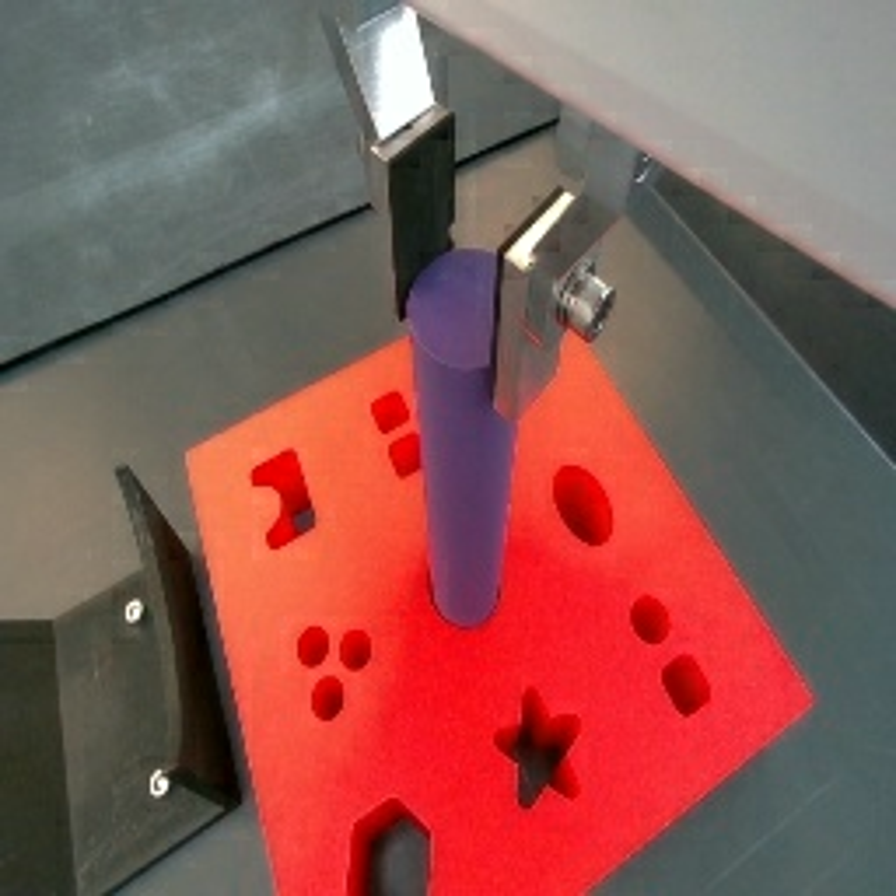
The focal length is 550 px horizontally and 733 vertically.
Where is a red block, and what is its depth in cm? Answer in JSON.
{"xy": [624, 656], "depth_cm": 24.5}
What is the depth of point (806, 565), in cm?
31.3
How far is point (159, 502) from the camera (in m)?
0.340
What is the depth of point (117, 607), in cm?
30.9
